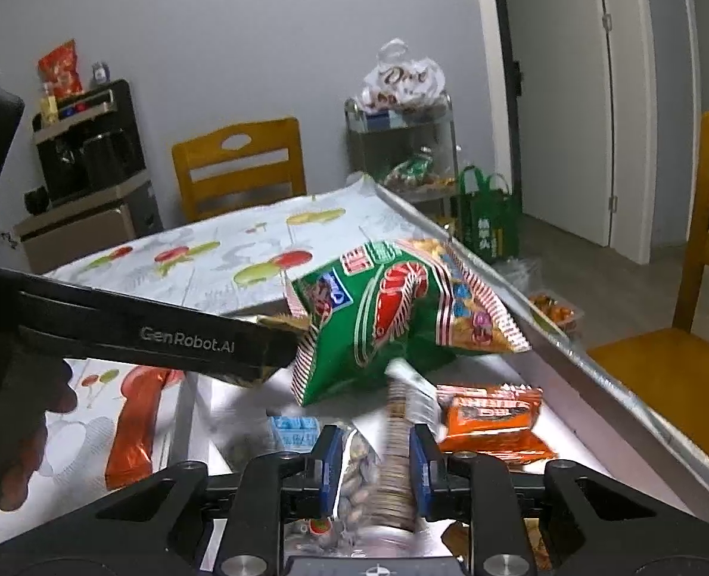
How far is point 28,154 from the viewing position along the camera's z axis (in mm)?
1332

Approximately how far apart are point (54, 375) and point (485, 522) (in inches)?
5.78

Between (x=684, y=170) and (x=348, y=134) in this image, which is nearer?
(x=348, y=134)

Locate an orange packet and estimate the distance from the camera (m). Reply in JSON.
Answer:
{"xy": [493, 415], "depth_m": 0.185}

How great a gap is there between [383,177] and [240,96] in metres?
0.591

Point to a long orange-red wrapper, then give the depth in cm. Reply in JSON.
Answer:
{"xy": [135, 427], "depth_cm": 24.7}

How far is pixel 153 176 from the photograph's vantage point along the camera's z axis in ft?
4.866

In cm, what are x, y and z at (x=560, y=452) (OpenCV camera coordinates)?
(9.8, 7.7, 18.5)

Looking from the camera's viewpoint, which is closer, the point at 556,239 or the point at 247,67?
the point at 247,67

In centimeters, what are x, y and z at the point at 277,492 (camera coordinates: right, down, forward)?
(-1.5, 3.8, 7.7)

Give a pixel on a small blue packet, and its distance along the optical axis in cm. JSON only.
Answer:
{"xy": [296, 430], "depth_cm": 19.6}

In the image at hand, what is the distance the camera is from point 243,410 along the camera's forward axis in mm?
258

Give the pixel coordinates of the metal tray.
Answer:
(576, 349)

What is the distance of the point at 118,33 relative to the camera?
1259 mm

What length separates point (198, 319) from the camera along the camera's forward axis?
136 millimetres

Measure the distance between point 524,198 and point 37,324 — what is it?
315.9 centimetres

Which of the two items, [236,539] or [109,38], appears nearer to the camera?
[236,539]

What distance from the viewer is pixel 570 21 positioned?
1967 millimetres

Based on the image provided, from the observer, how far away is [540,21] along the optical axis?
2177 millimetres

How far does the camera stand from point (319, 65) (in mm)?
1448

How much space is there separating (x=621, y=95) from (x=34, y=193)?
2.620 m
